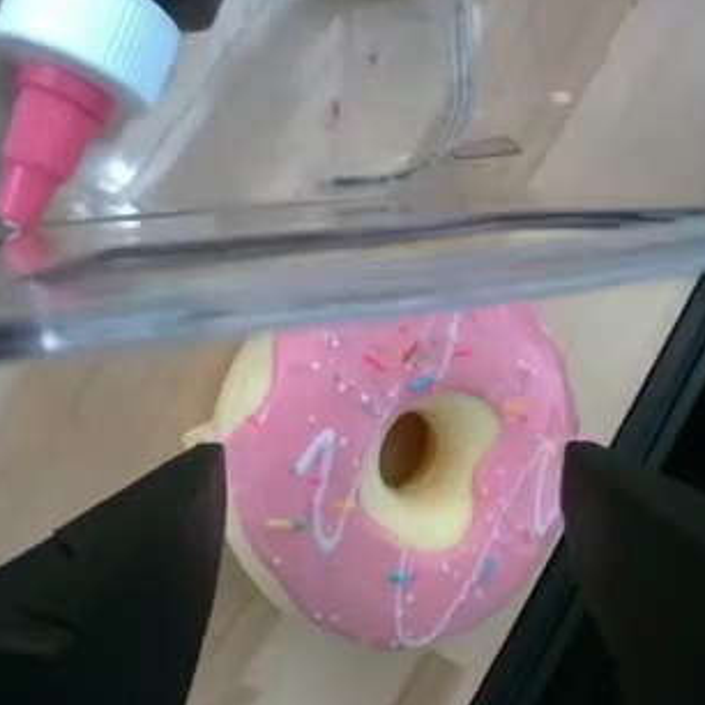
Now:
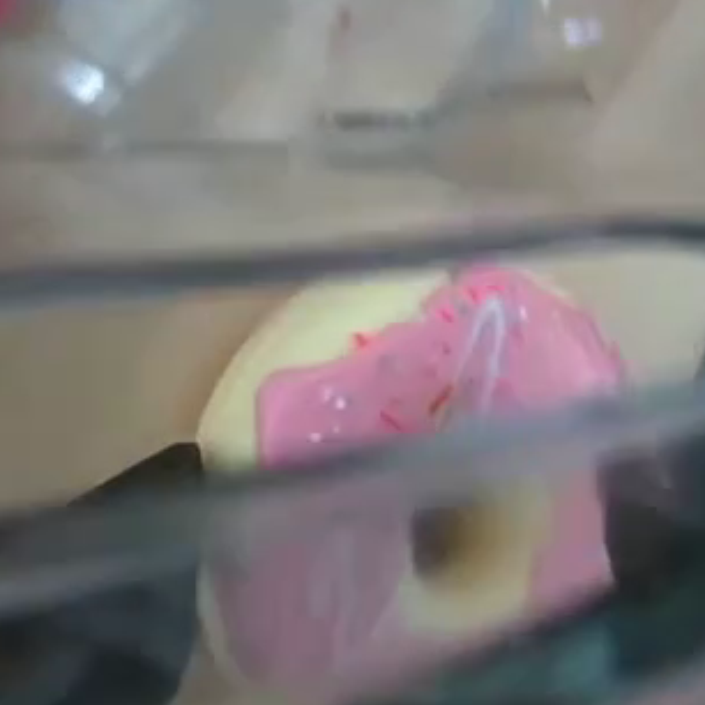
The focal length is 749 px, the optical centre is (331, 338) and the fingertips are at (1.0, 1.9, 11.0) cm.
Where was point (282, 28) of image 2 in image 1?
[290, 121]
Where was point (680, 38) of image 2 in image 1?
[597, 101]
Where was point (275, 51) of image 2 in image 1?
[285, 138]
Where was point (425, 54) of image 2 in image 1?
[395, 131]
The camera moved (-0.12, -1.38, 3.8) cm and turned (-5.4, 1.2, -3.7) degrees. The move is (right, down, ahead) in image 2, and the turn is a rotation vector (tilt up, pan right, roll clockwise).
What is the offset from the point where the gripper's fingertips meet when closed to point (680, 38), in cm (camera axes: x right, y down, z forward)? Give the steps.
Match in image 1: (597, 101)
Lens distortion: small
With the camera's turn undone = (597, 101) rotated by (5.4, -1.2, 3.7) degrees = (606, 41)
Shift in x = 606 − 680 = -74 px
Pixels from centre = 606 − 331 = 275 px
Depth = (focal length × move right − pixels from centre × move ahead) ÷ shift = (749 × (-0.12) − 275 × 3.8) ÷ (-74) = (-89.88 − 1045) ÷ (-74) = -1134.88 ÷ (-74) = 15.3 cm
Right of the camera = (x − centre x) × depth ÷ focal length = (680 − 331) × 15.3 ÷ 749 = 7.1 cm
Down from the camera = (y − centre y) × depth ÷ focal length = (38 − 338) × 15.3 ÷ 749 = -6.1 cm
From the fingertips = (right, down, depth) − fingertips = (7.1, -6.1, 15.3) − (1.0, 1.9, 11.0) = (6.1, -8.0, 4.3) cm
Would closing now pinch that exact spot? no
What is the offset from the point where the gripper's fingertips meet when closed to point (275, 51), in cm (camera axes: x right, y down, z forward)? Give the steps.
Match in image 1: (285, 138)
Lens distortion: small
With the camera's turn undone = (285, 138) rotated by (5.4, -1.2, 3.7) degrees = (283, 57)
Shift in x = 283 − 275 = 8 px, too small to triangulate
Depth by eye ≈ 11.5 cm
Right of the camera = (x − centre x) × depth ÷ focal length = (275 − 331) × 11.5 ÷ 749 = -0.9 cm
Down from the camera = (y − centre y) × depth ÷ focal length = (51 − 338) × 11.5 ÷ 749 = -4.4 cm
From the fingertips = (right, down, depth) − fingertips = (-0.9, -4.4, 11.5) − (1.0, 1.9, 11.0) = (-1.9, -6.3, 0.5) cm
Would closing now pinch that exact spot? no
